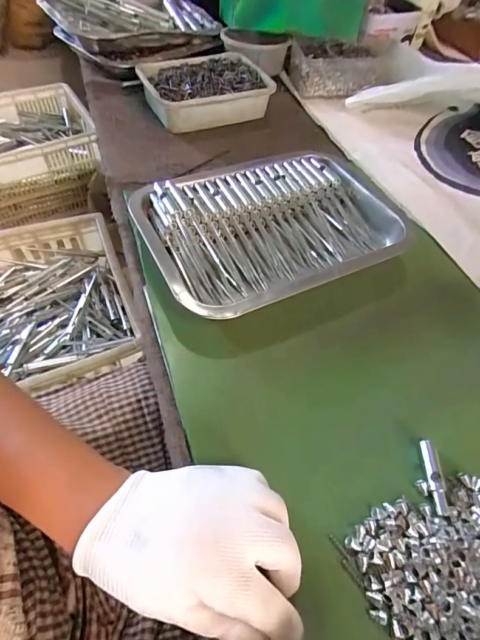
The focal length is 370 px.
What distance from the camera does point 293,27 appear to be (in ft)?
1.997

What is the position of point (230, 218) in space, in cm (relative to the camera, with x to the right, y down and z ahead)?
(-1.0, -10.6, 38.6)

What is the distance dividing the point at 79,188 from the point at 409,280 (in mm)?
1053

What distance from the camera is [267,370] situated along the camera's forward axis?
314 mm

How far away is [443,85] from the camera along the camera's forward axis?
465mm

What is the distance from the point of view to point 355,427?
11.66 inches

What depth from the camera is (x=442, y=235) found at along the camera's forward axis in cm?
42.3

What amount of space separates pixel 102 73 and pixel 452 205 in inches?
21.58

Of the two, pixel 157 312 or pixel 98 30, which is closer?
pixel 157 312

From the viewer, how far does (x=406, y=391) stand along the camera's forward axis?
12.38 inches

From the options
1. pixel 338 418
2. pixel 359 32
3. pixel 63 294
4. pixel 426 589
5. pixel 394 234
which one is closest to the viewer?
pixel 426 589

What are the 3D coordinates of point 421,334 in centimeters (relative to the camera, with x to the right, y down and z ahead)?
(16.7, 1.3, 34.0)

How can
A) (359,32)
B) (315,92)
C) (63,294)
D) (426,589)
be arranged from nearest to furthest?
(426,589) < (315,92) < (359,32) < (63,294)

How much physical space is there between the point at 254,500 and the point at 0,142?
121.6cm

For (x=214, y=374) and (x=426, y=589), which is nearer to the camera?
(x=426, y=589)

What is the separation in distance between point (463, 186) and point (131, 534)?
540 mm

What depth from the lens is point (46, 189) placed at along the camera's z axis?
1058 mm

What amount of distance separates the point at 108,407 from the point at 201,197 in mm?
247

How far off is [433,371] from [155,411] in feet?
0.919

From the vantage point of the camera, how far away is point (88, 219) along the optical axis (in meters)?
0.776

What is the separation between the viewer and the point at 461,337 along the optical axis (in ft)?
1.122

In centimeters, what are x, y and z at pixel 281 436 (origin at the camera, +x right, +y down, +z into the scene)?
(3.2, 9.3, 29.3)
